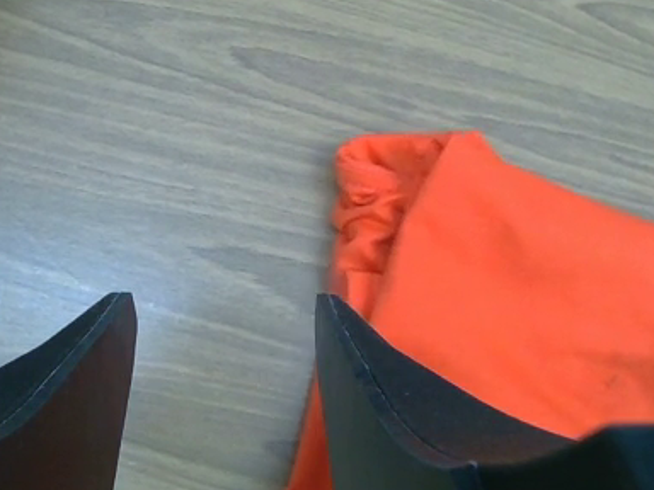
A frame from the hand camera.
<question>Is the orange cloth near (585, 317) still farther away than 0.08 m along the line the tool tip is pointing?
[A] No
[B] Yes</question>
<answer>[A] No</answer>
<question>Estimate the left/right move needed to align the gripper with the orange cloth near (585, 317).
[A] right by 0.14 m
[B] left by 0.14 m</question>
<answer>[A] right by 0.14 m</answer>
